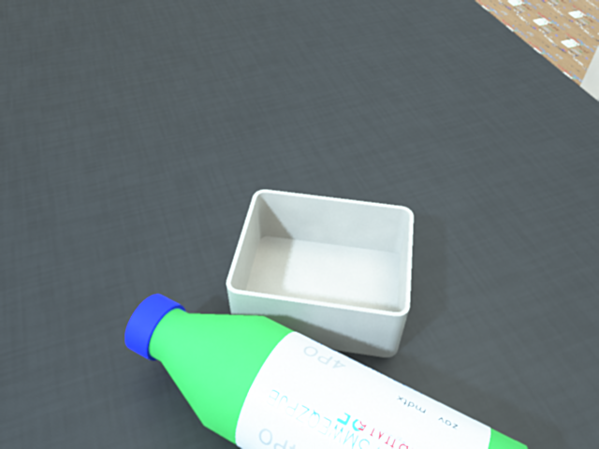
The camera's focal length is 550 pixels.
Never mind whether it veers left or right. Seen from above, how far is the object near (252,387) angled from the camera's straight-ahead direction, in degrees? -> about 61°
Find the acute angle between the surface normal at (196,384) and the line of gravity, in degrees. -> about 57°
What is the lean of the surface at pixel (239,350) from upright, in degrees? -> about 85°
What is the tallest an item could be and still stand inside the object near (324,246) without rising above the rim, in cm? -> about 3.9 centimetres
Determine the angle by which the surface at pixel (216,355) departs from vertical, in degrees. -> about 62°
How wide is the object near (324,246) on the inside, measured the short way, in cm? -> about 7.0 centimetres
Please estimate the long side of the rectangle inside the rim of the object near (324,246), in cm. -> about 8.8 centimetres
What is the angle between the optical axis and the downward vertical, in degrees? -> about 42°
